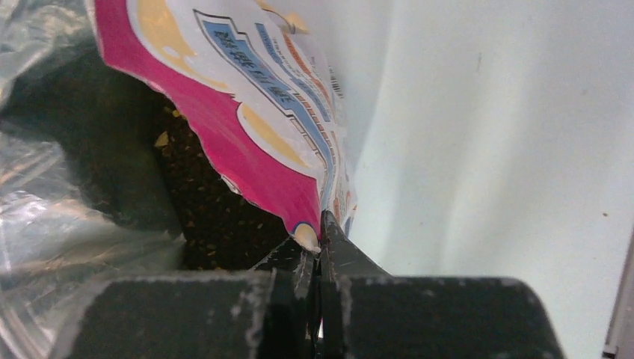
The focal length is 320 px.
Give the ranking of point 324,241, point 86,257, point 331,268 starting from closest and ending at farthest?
point 331,268 < point 324,241 < point 86,257

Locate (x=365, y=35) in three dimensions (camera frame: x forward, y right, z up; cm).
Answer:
(40.0, 5.8, 18.1)

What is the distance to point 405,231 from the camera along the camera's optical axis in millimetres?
416

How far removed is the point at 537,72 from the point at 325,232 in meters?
0.430

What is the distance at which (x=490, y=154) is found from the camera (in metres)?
0.410

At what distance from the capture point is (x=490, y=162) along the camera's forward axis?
0.410 metres

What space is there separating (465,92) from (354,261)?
1.267 ft

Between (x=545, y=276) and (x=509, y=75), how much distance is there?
266mm

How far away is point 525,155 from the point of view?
410mm

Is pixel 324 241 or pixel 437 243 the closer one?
pixel 324 241

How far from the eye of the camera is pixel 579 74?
40.4 centimetres

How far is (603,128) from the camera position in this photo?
1.340ft

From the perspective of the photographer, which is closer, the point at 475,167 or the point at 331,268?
the point at 331,268

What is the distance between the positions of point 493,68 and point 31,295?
18.55 inches

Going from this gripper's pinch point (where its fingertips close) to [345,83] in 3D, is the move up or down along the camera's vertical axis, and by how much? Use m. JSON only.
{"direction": "up", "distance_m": 0.139}

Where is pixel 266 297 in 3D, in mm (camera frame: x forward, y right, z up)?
(34, -6, -12)

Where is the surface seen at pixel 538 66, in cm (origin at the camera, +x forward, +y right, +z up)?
(40.3, 27.7, 14.5)

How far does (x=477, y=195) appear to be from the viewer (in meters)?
0.413

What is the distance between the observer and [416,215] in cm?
41.4

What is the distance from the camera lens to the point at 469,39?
40.1 cm

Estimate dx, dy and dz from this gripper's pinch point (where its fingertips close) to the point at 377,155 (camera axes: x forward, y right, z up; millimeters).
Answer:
(260, 74, 49)

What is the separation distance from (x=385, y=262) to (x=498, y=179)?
0.592 ft

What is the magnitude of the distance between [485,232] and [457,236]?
0.124 feet

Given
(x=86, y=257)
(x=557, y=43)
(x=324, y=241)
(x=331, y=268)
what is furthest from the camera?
(x=557, y=43)

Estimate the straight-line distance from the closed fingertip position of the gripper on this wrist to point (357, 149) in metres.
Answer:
0.270

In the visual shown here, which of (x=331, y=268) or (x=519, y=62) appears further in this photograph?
(x=519, y=62)

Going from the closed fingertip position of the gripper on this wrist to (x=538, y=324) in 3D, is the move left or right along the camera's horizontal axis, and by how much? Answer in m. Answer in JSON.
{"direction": "right", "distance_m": 0.023}
